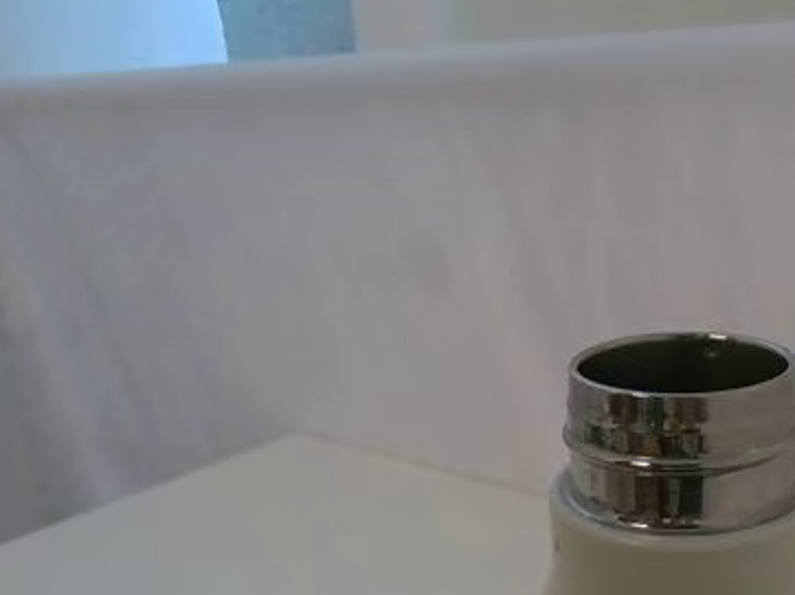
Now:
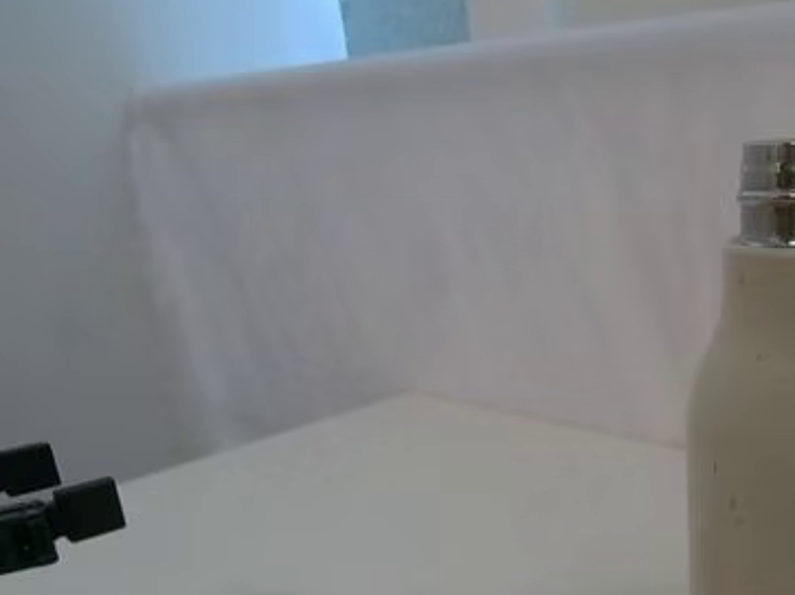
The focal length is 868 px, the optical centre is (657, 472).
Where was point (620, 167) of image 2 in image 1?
[512, 206]
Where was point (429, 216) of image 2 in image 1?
[304, 247]
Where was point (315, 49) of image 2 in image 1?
[185, 38]
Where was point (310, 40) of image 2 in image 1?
[181, 29]
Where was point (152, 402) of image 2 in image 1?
[9, 437]
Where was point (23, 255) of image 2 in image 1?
out of view
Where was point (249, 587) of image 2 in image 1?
out of view
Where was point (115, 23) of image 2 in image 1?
out of view
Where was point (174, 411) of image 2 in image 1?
[37, 445]
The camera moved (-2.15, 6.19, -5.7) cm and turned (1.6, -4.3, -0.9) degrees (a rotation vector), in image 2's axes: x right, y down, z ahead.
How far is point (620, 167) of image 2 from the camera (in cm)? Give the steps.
Same point in image 1: (512, 206)
Lens distortion: small
Without the rotation = (512, 206) rotated by (-1.6, 4.3, 0.9) degrees = (583, 233)
Parallax in y = 233 - 167 = 66 px
Pixels from centre = 233 - 472 = -239 px
Depth = (focal length × move down - pixels from centre × move ahead) / parallax = (868 × 6.19 - (-239) × (-5.7)) / 66 = (5372.92 - 1362.3) / 66 = 4010.62 / 66 = 60.8 cm
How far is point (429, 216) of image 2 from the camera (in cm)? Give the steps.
Same point in image 1: (304, 247)
Lens distortion: small
Without the rotation = (304, 247) rotated by (-1.6, 4.3, 0.9) degrees = (383, 274)
Parallax in y = 274 - 216 = 58 px
Pixels from centre = 274 - 472 = -198 px
Depth = (focal length × move down - pixels from centre × move ahead) / parallax = (868 × 6.19 - (-198) × (-5.7)) / 58 = (5372.92 - 1128.6) / 58 = 4244.32 / 58 = 73.2 cm
